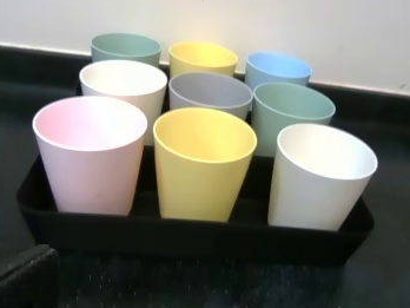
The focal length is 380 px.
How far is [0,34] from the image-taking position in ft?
1.536

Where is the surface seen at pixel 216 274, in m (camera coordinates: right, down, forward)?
(0.009, 0.088, 0.277)

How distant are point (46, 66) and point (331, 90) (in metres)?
0.360

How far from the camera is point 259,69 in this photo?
40.6cm

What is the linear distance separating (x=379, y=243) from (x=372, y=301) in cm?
6.9

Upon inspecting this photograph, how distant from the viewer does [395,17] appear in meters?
0.457

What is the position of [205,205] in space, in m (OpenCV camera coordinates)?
(0.001, 0.036, 0.268)

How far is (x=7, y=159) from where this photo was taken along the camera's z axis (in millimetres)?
364

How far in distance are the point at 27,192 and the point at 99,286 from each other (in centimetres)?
8.3

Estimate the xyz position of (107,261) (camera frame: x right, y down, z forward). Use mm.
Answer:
(-69, 77, 275)

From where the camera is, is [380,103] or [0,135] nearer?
[0,135]

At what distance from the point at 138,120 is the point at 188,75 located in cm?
9.3

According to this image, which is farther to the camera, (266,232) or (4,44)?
(4,44)

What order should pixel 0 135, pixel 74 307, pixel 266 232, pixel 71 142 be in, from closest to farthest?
pixel 74 307
pixel 266 232
pixel 71 142
pixel 0 135

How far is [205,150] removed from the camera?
0.307 m

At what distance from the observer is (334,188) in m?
0.249

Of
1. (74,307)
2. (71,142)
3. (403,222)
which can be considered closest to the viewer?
(74,307)

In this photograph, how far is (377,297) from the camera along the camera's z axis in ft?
0.908

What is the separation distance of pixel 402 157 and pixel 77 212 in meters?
0.393

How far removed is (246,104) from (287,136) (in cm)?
5.4

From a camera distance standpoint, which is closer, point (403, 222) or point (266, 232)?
point (266, 232)

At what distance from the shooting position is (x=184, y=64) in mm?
397

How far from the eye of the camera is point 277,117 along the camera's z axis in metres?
0.323
